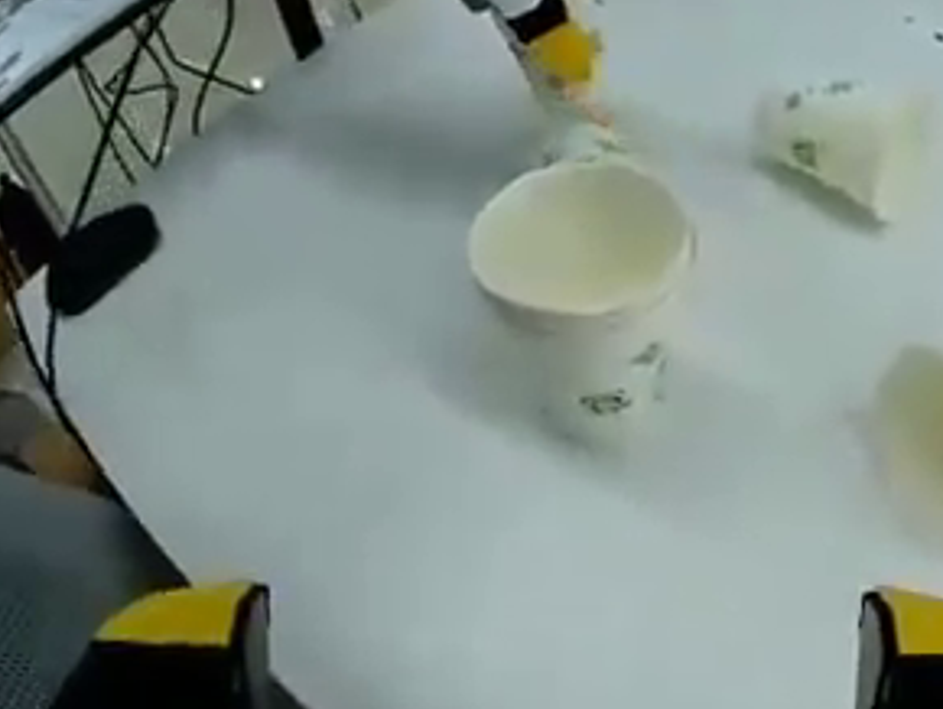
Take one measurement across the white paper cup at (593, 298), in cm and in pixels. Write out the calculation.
True size ≈ 6.2 cm
Endpoints: (519, 337), (693, 248)
Size in the image = √((693 − 519)² + (337 − 248)²) = 195 px
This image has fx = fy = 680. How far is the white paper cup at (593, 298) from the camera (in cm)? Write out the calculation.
Depth = focal length × true size / size in the image = 680 × 6.2 / 195 = 21.6 cm
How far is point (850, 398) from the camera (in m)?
0.27
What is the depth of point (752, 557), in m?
0.23
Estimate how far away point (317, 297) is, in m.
0.36
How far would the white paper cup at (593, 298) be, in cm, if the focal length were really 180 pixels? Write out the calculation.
Depth = focal length × true size / size in the image = 180 × 6.2 / 195 = 5.7 cm
